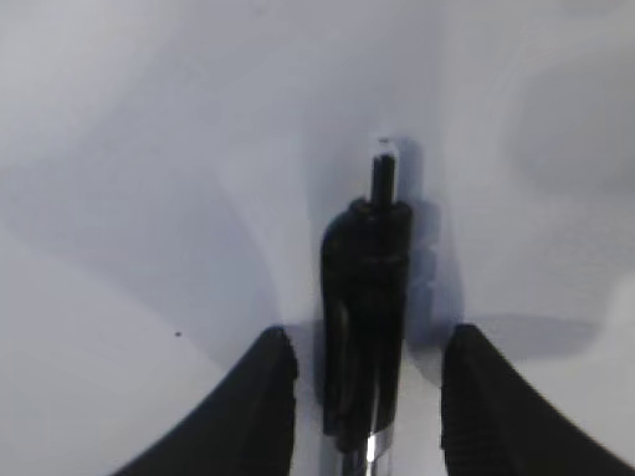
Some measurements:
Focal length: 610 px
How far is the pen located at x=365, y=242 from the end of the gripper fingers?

1.1 in.

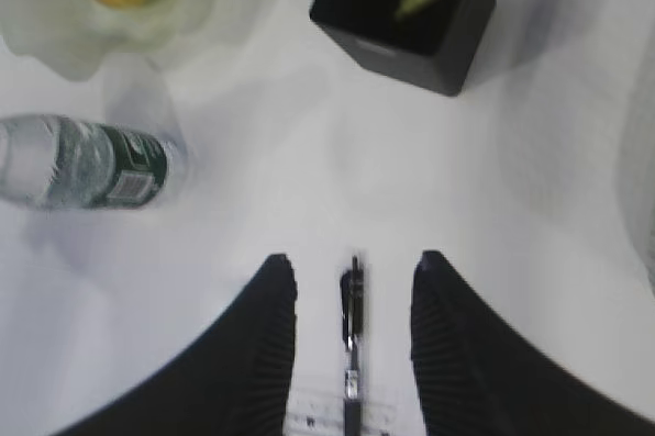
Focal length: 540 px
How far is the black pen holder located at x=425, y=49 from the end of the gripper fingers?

6.7 in.

